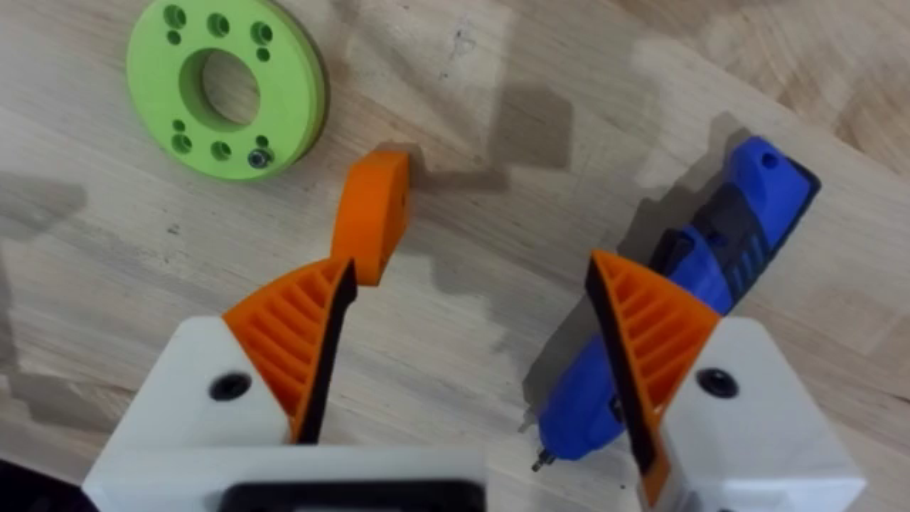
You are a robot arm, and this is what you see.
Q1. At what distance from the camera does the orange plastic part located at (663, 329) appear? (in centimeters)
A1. 9.4 cm

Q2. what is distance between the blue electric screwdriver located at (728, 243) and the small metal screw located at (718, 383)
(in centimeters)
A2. 18.7 cm

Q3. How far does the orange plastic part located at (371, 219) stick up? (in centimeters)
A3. 8.6 cm

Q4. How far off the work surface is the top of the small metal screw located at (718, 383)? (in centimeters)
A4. 20.1 cm

